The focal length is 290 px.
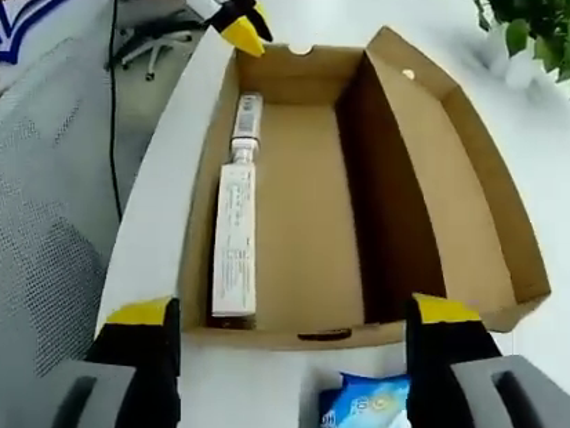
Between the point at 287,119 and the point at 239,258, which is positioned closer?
the point at 239,258

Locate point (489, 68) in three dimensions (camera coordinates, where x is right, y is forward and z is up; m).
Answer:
(0.449, 0.460, 0.301)

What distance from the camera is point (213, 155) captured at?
227mm

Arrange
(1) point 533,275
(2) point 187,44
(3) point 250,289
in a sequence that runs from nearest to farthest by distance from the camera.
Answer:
(3) point 250,289
(1) point 533,275
(2) point 187,44

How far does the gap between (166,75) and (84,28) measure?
687mm

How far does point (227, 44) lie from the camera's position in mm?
452

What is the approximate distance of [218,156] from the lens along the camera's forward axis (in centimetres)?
24.5

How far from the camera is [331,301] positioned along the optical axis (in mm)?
237

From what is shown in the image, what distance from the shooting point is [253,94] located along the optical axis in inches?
12.85

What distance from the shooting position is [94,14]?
4.125ft

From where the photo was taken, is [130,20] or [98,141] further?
[130,20]

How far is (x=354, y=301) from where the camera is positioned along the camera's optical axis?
23.7cm

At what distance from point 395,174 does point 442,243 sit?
0.078 meters

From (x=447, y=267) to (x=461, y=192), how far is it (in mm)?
106

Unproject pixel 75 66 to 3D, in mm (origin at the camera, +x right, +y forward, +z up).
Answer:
(-229, 223, 147)

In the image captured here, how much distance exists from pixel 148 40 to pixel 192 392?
7.199 ft

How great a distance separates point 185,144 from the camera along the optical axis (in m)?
0.326

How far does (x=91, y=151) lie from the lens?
267mm

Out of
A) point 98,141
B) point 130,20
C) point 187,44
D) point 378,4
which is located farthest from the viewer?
point 187,44

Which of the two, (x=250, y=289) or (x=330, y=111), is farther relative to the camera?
(x=330, y=111)

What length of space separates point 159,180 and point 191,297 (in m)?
0.180

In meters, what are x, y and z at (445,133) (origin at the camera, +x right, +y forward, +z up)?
(0.185, 0.291, 0.088)

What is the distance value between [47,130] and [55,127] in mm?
10
